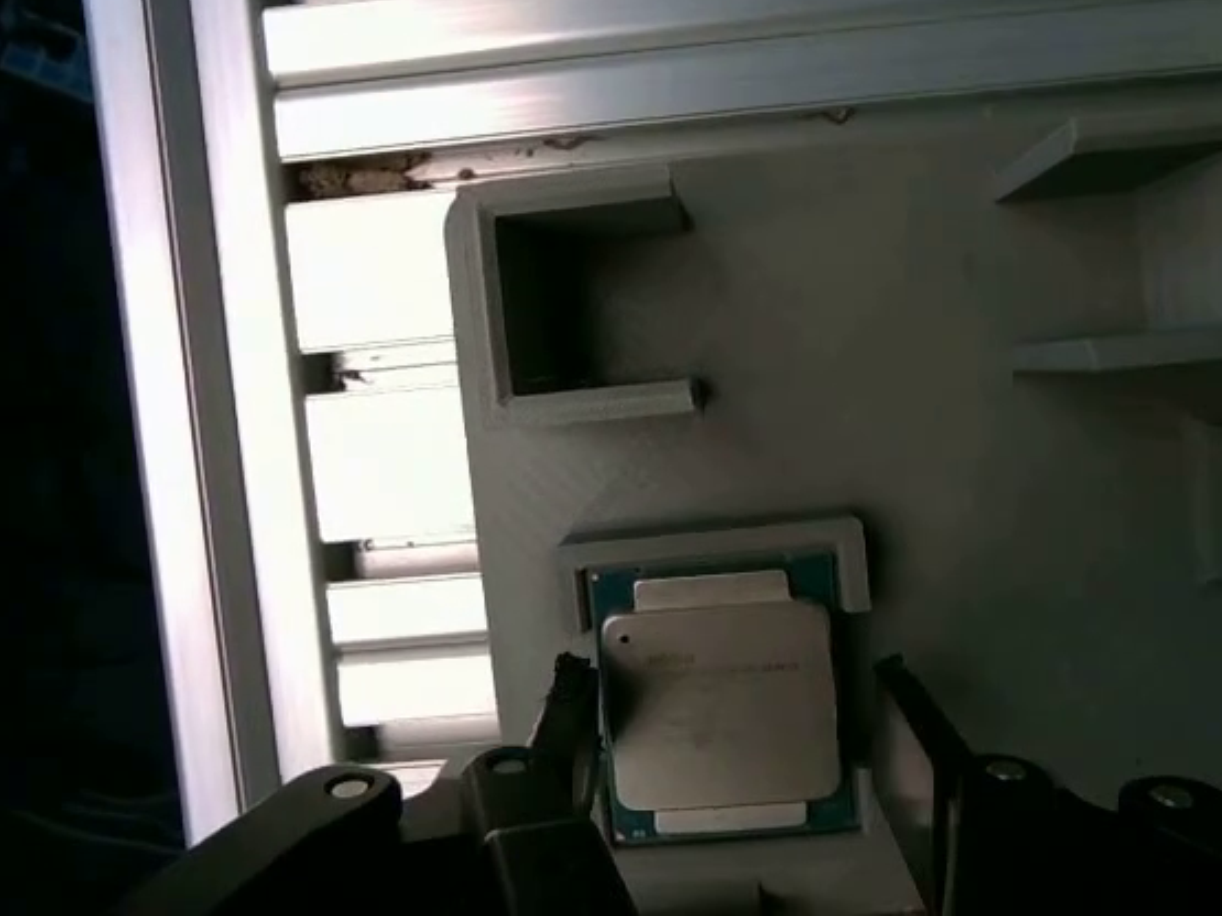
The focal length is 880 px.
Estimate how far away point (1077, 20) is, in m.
0.172
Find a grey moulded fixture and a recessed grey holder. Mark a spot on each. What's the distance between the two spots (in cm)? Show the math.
Grey moulded fixture: at (542, 249), depth: about 16.0 cm
Recessed grey holder: at (1203, 183), depth: about 14.3 cm
Difference across the image: about 11.2 cm
Depth difference = 16.0 - 14.3 = 1.7 cm
Straight-line distance = sqrt(difference across the image^2 + depth difference^2) = sqrt(11.2^2 + 1.7^2) = 11.3 cm
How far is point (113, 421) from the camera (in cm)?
101.8
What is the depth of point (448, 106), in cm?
17.8
